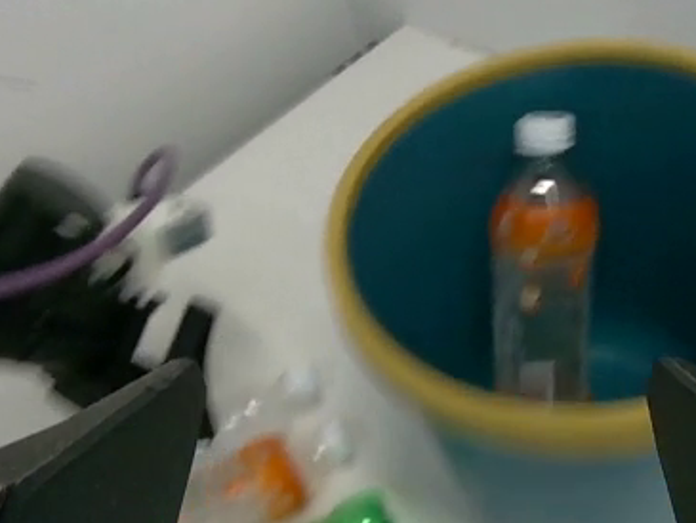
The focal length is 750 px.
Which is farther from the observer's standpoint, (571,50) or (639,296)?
(639,296)

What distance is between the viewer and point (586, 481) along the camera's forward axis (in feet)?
1.09

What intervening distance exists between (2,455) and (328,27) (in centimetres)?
99.4

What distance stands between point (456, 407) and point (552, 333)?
173 millimetres

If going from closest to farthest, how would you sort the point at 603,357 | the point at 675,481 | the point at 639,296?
1. the point at 675,481
2. the point at 639,296
3. the point at 603,357

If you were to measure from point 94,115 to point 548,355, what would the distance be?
621 millimetres

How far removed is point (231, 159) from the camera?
88.5 cm

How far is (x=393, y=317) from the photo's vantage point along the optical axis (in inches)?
17.28

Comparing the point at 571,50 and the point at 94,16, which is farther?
the point at 94,16

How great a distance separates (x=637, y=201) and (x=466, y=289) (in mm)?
130

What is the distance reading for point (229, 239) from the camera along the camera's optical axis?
799 millimetres

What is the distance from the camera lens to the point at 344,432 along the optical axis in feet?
1.89

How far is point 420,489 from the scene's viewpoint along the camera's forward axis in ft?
1.85

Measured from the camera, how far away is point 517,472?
1.155 feet

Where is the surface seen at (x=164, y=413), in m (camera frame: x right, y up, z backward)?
(-0.031, -0.026, -0.134)

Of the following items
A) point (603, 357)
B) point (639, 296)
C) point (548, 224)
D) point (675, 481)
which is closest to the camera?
point (675, 481)

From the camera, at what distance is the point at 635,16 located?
67.4 centimetres

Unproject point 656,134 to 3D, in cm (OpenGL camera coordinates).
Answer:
(18.5, 7.6, -43.3)

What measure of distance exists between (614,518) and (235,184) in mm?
587

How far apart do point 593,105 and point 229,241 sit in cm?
45.3

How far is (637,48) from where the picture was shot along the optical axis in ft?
1.35

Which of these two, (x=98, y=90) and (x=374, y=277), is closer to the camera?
(x=374, y=277)

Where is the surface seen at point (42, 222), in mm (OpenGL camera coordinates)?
(-162, 21, -421)
